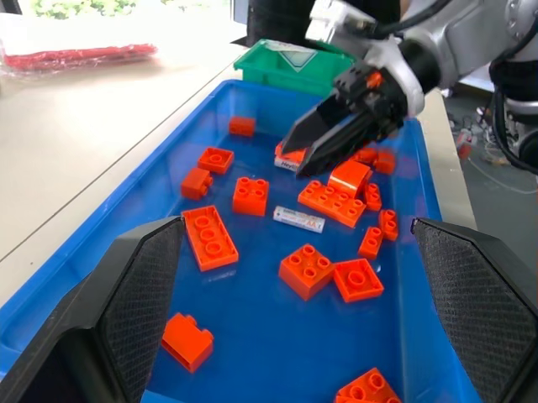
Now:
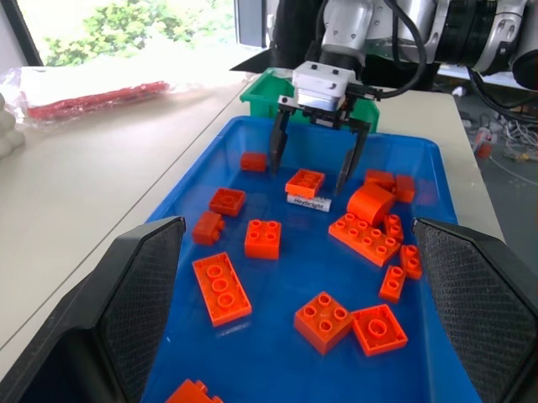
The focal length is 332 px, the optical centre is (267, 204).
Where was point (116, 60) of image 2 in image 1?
[102, 17]
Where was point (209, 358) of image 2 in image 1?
[196, 298]
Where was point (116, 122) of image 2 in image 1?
[101, 80]
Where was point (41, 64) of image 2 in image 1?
[17, 14]
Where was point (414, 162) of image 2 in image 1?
[396, 137]
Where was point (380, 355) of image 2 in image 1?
[358, 301]
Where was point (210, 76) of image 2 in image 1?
[199, 45]
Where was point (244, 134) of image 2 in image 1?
[233, 98]
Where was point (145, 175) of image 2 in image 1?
[132, 132]
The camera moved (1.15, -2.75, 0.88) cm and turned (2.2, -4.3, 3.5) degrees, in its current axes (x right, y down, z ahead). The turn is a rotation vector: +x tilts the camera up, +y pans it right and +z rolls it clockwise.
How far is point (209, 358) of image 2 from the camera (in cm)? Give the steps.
In image 1: (196, 298)
Lens distortion: small
Corrected for the turn = (196, 298) rotated by (-2.2, 4.3, -3.5) degrees = (227, 314)
Parallax in y = 314 - 358 = -44 px
Pixels from centre = 314 - 204 = 110 px
Depth = (focal length · move down - pixels from centre · move ahead) / parallax = (332 · (-2.75) - 110 · 0.88) / (-44) = (-913 - 96.8) / (-44) = -1009.8 / (-44) = 22.9 cm
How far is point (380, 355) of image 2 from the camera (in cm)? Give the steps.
In image 1: (358, 301)
Lens distortion: small
Corrected for the turn = (358, 301) rotated by (-2.2, 4.3, -3.5) degrees = (393, 311)
Parallax in y = 311 - 355 = -44 px
Pixels from centre = 311 - 204 = 107 px
Depth = (focal length · move down - pixels from centre · move ahead) / parallax = (332 · (-2.75) - 107 · 0.88) / (-44) = (-913 - 94.16) / (-44) = -1007.16 / (-44) = 22.9 cm
